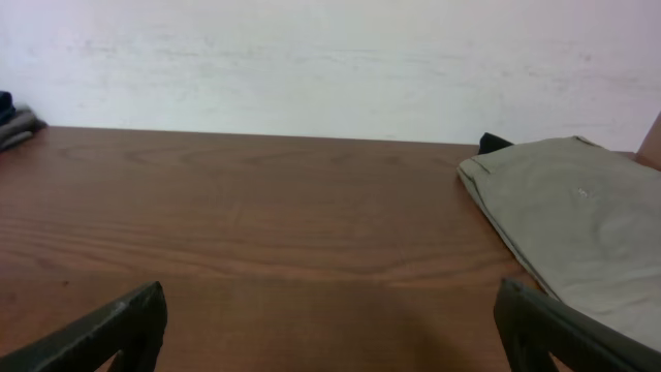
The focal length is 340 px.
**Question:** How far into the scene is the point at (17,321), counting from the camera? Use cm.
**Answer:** Roughly 27.0 centimetres from the viewpoint.

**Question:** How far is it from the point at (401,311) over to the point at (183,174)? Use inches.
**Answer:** Roughly 14.0 inches.

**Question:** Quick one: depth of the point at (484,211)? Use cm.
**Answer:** Estimated at 41.6 centimetres.

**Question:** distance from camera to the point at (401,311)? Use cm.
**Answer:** That's 29.3 centimetres.

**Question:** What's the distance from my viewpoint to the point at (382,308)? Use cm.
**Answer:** 29.6 centimetres, roughly.

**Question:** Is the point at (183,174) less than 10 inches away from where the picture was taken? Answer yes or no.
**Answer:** No

